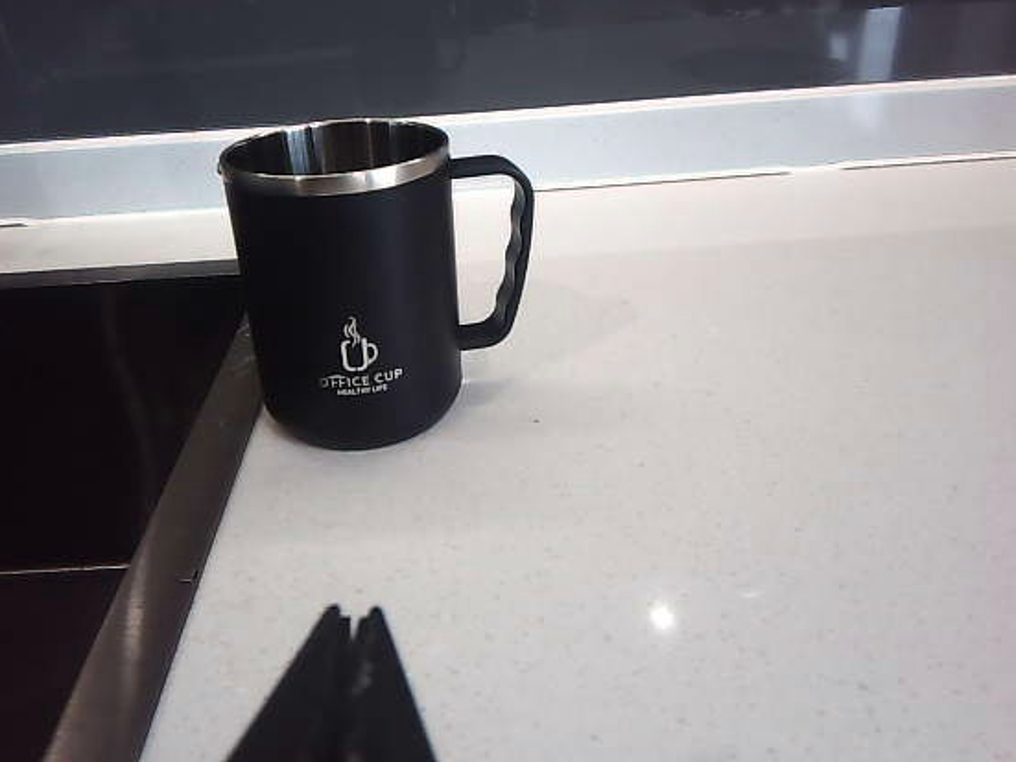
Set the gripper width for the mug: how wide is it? 11.6 cm.
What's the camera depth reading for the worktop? 32.0 cm.
